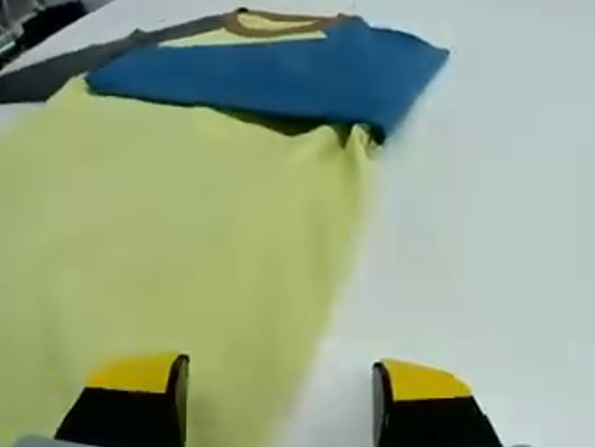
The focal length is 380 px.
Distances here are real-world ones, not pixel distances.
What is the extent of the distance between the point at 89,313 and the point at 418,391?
0.147m

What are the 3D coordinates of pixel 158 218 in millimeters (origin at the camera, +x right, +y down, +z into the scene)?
(-74, -2, 195)

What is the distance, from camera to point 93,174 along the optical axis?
227 millimetres

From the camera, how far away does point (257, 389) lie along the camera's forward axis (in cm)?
13.2

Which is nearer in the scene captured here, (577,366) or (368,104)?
(577,366)

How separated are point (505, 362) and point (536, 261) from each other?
53 millimetres

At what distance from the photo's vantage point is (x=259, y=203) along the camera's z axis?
0.193 metres

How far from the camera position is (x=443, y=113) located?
0.229 m

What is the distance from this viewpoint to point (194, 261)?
17.4 centimetres

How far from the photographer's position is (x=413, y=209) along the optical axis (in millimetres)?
181

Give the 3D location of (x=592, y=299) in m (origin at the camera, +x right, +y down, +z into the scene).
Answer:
(0.133, 0.038, 0.132)

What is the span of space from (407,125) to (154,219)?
15.9cm

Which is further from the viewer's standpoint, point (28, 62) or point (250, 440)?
point (28, 62)

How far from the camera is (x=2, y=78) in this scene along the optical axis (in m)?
0.433

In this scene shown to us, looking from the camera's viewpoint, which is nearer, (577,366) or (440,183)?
(577,366)

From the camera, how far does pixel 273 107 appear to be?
239 mm

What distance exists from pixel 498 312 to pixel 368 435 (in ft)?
0.234

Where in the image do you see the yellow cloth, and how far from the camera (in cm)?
(125, 237), 18.8 cm
